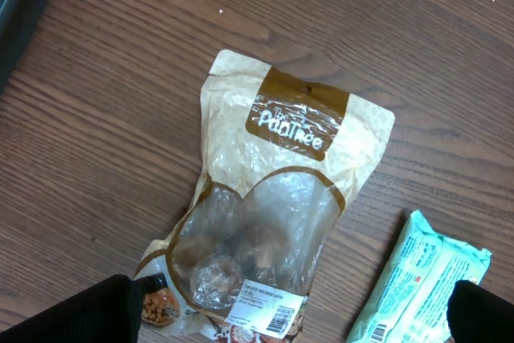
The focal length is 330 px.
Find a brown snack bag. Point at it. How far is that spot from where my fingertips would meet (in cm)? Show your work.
Where the fingertips would meet: at (289, 294), depth ~ 9.5 cm
Brown snack bag: at (296, 135), depth ~ 25.2 cm
Ahead = object depth - fingertip depth = 25.2 - 9.5 = 15.7 cm
Right of the fingertips ~ 0.4 cm
Down from the fingertips ~ -6.9 cm
Straight-line distance = sqrt(ahead**2 + right**2 + down**2) = sqrt(15.7**2 + 0.4**2 + (-6.9)**2) = 17.2 cm
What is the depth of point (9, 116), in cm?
25.5
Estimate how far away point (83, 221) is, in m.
0.260
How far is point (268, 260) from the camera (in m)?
0.239
